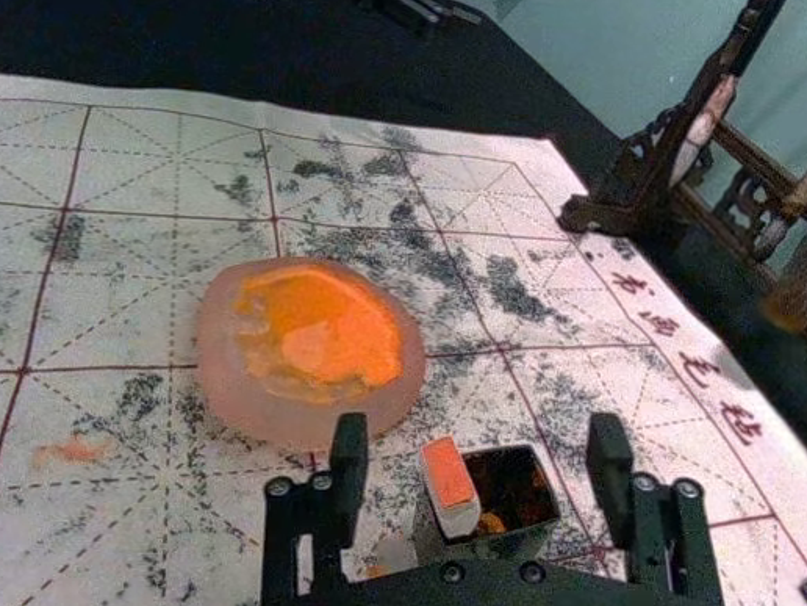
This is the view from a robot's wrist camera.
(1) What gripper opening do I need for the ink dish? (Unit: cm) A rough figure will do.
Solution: 9 centimeters
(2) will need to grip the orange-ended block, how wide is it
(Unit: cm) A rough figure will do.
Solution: 1 centimeter
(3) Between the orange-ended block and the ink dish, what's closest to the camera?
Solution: The orange-ended block
